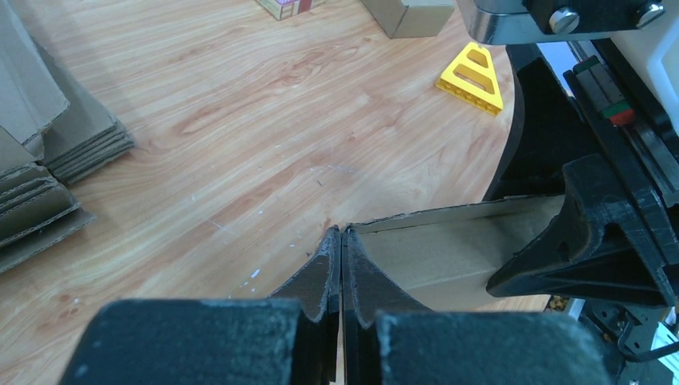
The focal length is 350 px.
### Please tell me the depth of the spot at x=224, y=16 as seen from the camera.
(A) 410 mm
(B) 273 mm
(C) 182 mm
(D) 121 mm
A

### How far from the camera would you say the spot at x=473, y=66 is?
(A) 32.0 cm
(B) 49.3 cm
B

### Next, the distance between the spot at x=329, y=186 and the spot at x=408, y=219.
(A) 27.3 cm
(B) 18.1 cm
B

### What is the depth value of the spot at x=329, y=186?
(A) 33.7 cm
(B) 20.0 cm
A

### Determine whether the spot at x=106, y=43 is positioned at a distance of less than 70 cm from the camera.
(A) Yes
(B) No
A

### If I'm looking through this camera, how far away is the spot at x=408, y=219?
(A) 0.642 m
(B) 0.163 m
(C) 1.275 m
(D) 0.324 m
B

